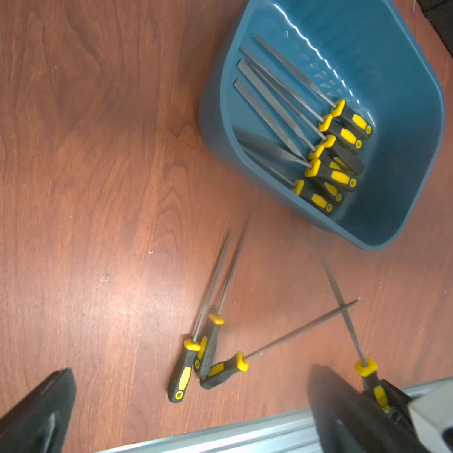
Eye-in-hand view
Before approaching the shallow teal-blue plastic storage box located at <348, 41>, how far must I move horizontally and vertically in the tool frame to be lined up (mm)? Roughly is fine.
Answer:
The sideways and vertical offset from the gripper's axis to the shallow teal-blue plastic storage box located at <348, 41> is 142 mm right and 128 mm up.
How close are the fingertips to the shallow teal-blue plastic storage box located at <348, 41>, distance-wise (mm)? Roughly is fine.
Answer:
Distance from the fingertips to the shallow teal-blue plastic storage box located at <348, 41>: 290 mm.
